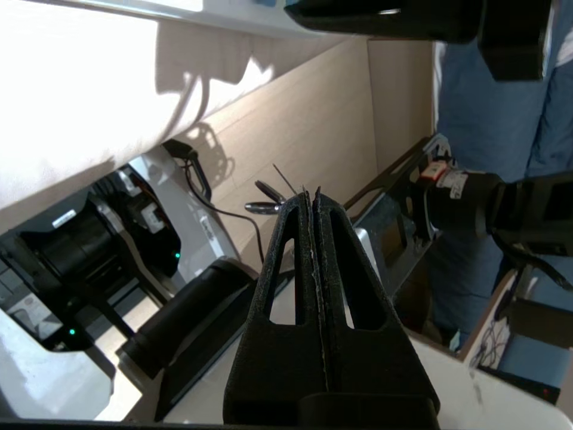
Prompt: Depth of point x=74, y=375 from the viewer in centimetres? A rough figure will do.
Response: 69

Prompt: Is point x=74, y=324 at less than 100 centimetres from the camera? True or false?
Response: true

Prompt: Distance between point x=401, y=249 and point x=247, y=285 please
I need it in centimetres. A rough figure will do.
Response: 20

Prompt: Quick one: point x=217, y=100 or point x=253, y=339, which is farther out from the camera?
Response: point x=217, y=100

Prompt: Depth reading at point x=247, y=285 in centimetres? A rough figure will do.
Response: 39

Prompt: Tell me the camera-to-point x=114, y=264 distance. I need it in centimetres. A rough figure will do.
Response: 72

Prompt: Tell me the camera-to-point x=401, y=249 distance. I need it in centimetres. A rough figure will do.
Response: 48

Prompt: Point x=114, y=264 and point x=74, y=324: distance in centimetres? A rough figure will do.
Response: 13

